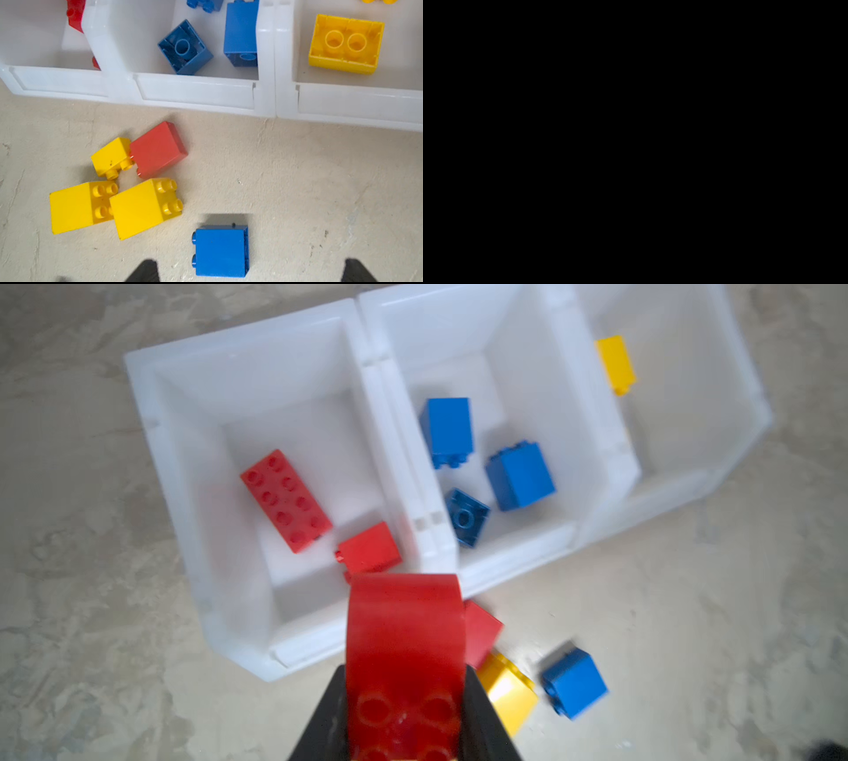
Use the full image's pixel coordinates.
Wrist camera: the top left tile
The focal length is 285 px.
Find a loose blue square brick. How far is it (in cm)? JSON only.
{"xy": [220, 251], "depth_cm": 21.3}
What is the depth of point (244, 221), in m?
0.228
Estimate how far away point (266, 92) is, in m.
0.191
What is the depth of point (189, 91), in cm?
21.1
